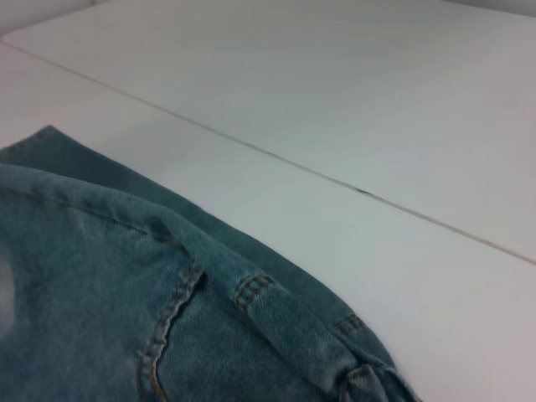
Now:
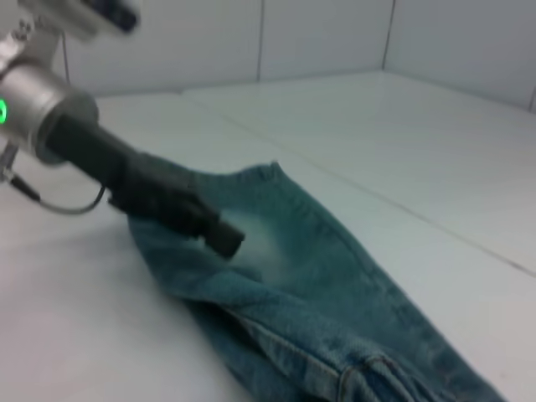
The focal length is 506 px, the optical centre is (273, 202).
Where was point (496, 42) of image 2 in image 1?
out of view
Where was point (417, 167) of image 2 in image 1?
[268, 88]
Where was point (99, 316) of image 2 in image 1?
out of view
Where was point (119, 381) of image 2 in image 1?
out of view
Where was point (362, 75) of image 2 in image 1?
out of view
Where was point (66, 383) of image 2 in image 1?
out of view
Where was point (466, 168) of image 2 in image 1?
[320, 77]
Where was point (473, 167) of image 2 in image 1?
[327, 73]
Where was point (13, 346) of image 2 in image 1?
out of view
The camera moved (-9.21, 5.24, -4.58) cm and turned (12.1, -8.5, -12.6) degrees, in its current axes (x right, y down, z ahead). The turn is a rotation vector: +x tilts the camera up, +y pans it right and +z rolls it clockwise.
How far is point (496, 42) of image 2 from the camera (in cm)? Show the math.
Same point in image 1: out of view, so can't triangulate
Estimated depth ≈ 107.6 cm
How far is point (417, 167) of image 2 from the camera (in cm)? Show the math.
Same point in image 1: (268, 88)
Lens distortion: small
Corrected for the turn = (268, 88) rotated by (-12.1, 8.5, 12.6) degrees = (356, 205)
Parallax in x = 356 - 417 = -61 px
Pixels from centre = 356 - 273 = 83 px
Depth = (focal length · move right - pixels from centre · move ahead) / parallax = (506 · (-9.21) - 83 · (-4.58)) / (-61) = (-4660.26 - (-380.14)) / (-61) = -4280.12 / (-61) = 70.2 cm
